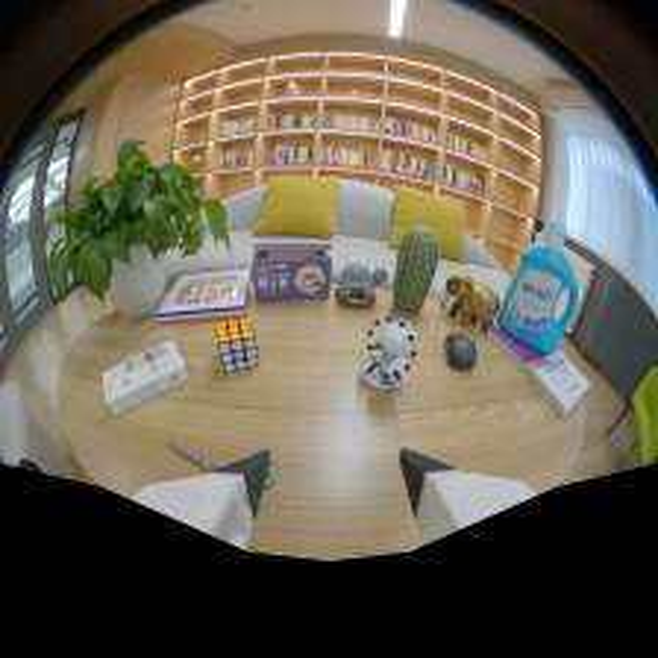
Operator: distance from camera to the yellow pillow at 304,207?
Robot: roughly 118.0 cm
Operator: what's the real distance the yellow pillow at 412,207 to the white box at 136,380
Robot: roughly 131.1 cm
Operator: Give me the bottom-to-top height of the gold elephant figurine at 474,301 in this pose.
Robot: roughly 9.6 cm
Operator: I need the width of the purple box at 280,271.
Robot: roughly 15.9 cm
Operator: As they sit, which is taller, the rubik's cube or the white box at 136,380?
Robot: the rubik's cube
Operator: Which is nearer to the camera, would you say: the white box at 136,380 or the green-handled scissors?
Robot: the green-handled scissors
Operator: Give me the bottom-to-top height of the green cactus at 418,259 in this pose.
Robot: roughly 17.2 cm
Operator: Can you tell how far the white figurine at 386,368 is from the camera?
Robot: roughly 34.0 cm
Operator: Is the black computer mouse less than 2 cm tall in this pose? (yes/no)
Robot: no
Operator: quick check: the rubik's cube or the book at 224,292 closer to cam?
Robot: the rubik's cube
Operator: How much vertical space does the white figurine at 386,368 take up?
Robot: roughly 9.1 cm
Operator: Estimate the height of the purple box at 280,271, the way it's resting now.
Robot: roughly 10.0 cm
